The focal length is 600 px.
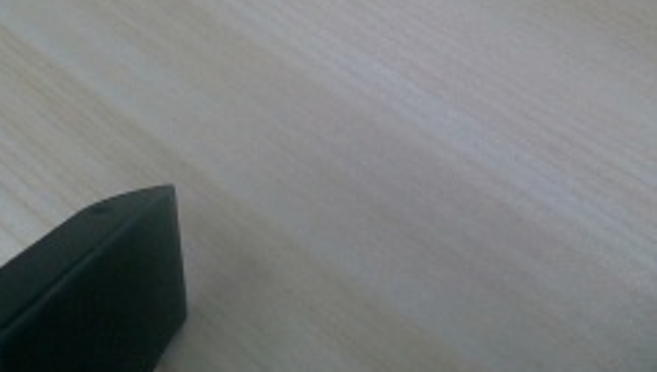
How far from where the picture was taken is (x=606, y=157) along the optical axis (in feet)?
0.348

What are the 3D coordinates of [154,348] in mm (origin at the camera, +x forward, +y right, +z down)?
(81, -22, 21)

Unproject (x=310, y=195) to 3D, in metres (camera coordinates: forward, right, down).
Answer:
(0.111, -0.003, 0.002)

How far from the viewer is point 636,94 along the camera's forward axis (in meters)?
0.110

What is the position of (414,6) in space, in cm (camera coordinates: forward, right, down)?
(12.5, 1.9, -3.9)

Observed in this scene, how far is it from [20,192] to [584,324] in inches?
4.11

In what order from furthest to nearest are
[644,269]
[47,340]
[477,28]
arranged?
[477,28]
[644,269]
[47,340]

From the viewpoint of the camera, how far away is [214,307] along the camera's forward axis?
10.5cm

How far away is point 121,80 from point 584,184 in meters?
0.094

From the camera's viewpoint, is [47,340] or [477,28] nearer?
[47,340]

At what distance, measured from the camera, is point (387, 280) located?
103 millimetres

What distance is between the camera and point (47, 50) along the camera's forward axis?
0.132m

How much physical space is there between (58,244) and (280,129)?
2.15 inches

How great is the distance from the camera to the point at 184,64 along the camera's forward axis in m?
0.126

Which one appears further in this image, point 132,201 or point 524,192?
point 524,192

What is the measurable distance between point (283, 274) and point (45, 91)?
0.064 metres

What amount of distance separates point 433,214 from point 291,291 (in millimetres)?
28

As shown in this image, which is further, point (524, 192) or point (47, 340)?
point (524, 192)

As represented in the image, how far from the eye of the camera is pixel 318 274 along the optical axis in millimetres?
105

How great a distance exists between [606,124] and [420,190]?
0.127 ft

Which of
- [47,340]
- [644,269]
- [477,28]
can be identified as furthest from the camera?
[477,28]

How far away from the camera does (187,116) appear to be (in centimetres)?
12.1

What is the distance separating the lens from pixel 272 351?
0.331ft
